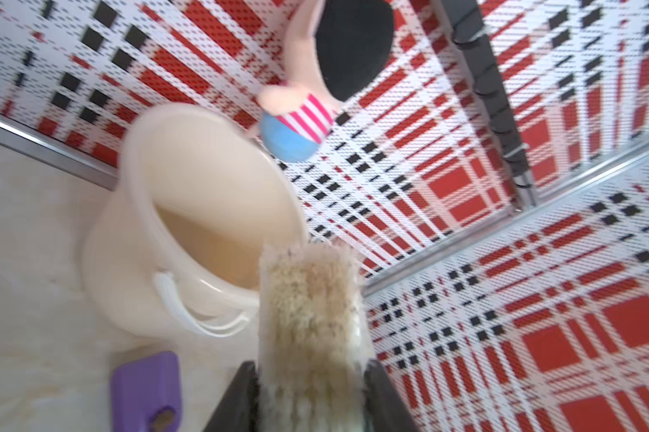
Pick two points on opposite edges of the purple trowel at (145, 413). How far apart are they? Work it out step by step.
Physical size ~ 7.1 cm
Edge pixels: (111, 415), (182, 412)
Size in the image = sqrt((182 - 111)**2 + (415 - 412)**2) = 71 px
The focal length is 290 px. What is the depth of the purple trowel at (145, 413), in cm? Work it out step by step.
Depth = focal length * physical size / size in the image = 290 * 7.1 / 71 = 29.0 cm
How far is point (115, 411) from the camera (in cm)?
28.2
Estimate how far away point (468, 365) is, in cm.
64.8
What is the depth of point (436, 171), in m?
0.560
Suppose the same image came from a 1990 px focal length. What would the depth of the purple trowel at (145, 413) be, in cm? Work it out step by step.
Depth = focal length * physical size / size in the image = 1990 * 7.1 / 71 = 199.0 cm
